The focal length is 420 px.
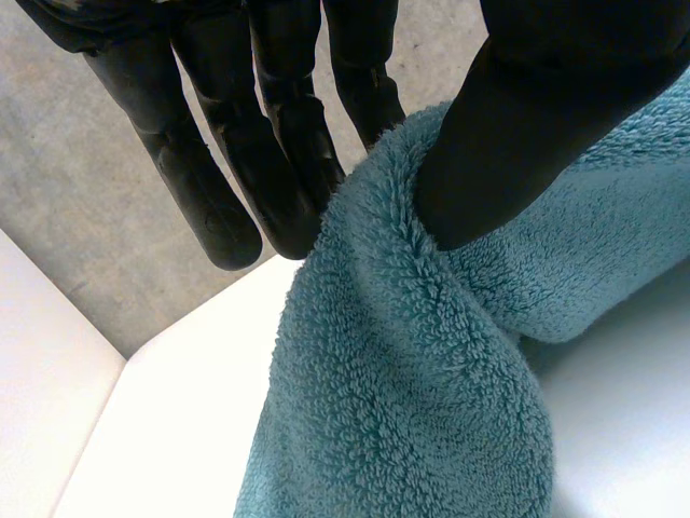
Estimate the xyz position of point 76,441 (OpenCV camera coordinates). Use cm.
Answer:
(-32.6, 21.6, 50.6)

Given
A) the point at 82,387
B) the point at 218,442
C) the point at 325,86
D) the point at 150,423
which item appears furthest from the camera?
the point at 325,86

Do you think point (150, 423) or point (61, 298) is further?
point (61, 298)

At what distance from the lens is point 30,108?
23.45 inches

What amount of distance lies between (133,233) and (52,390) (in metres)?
0.255

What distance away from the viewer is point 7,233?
2.050 ft

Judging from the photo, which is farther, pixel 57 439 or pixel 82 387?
pixel 82 387

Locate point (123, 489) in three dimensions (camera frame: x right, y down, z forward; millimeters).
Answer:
(-210, 214, 395)

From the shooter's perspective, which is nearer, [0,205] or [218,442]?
[218,442]

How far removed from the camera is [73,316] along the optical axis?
25.53 inches

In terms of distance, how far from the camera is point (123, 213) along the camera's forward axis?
0.661 meters

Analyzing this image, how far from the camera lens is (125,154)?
64.1 centimetres

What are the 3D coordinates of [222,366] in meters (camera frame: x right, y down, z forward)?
(-0.143, 0.121, 0.491)

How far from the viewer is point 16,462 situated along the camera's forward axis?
429 millimetres

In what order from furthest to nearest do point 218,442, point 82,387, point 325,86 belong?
1. point 325,86
2. point 82,387
3. point 218,442

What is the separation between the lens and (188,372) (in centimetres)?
52.9

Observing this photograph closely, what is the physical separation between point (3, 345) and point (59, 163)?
27.5 centimetres

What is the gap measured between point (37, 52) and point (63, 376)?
44.6 centimetres

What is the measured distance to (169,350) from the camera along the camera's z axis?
0.629 metres

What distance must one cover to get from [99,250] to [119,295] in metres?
0.078

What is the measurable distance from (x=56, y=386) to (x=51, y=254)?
22.4 cm

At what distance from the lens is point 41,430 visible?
1.561 ft

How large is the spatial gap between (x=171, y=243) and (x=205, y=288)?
9.3 cm
